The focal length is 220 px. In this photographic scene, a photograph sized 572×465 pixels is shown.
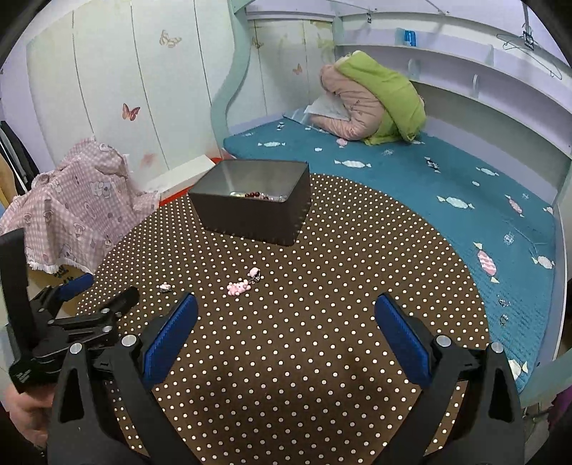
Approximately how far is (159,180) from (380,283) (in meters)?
1.419

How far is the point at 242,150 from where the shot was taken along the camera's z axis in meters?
1.230

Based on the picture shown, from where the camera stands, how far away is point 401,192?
30.64 inches

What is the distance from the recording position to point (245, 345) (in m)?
0.189

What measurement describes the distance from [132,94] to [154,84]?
152mm

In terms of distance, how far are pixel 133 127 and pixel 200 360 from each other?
56.34 inches

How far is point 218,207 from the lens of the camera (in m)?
0.268

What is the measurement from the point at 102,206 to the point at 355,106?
139.4 centimetres

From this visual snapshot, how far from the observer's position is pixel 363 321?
0.191m

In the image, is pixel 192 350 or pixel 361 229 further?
pixel 361 229

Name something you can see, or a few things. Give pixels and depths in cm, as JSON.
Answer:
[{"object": "teal cover", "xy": [393, 168], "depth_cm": 91.3}, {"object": "small trinket", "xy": [165, 287], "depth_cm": 23.8}, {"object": "dark metal box", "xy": [252, 204], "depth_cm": 24.2}, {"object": "pink charms", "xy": [240, 286], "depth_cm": 23.1}]

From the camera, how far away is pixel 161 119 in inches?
43.18

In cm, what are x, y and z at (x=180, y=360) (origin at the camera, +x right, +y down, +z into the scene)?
(-10.7, 12.9, 17.8)

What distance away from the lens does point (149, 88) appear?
3.067ft

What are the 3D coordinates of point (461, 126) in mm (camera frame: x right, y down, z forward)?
(1138, -688, 956)

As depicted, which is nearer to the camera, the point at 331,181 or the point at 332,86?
the point at 331,181

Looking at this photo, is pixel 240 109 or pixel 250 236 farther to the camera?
pixel 240 109

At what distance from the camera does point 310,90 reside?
152.4 centimetres
